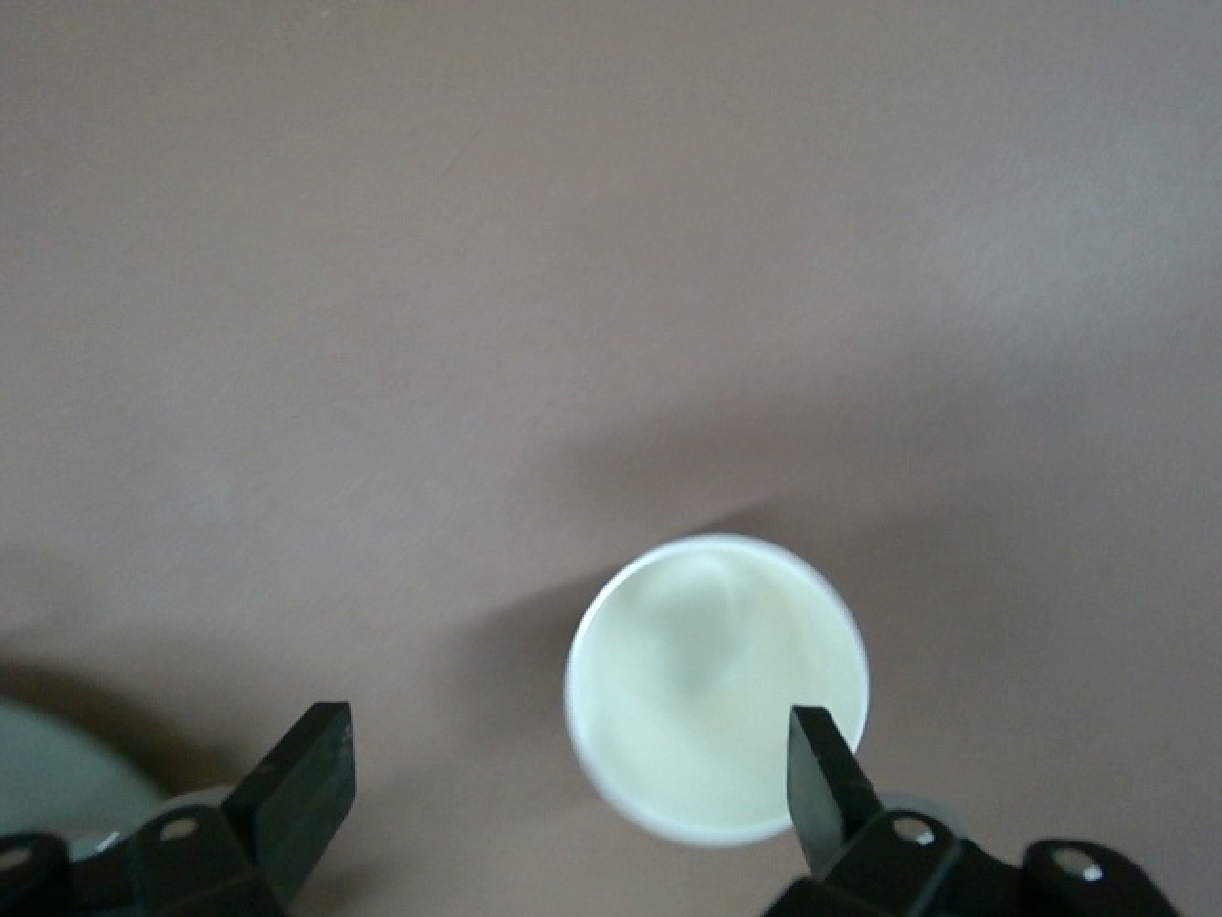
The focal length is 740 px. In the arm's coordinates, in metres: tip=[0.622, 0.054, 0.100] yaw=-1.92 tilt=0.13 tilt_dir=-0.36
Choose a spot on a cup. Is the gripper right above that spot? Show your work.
Cup: pixel (716, 690)
Spot straight below the gripper: (589, 649)
Offset right in the picture ≈ 0.047 m
Offset up in the picture ≈ -0.015 m
Picture right, in the arm's axes = (cos(yaw), sin(yaw)) = (cos(-1.92), sin(-1.92)) = (-0.342, -0.940)
Picture up, in the arm's axes = (-sin(yaw), cos(yaw)) = (0.940, -0.342)
Move = offset right * picture right + offset up * picture up = 0.047 * (-0.342, -0.940) + (-0.015) * (0.940, -0.342) = (-0.030, -0.039) m
New position = tip + move = (0.622, 0.054) + (-0.030, -0.039) = (0.592, 0.015) m
Length of the move = sqrt((-0.030)^2 + (-0.039)^2) = 0.049 m
Lined up (within 0.02 m)? 0.049 >= 0.02, so no
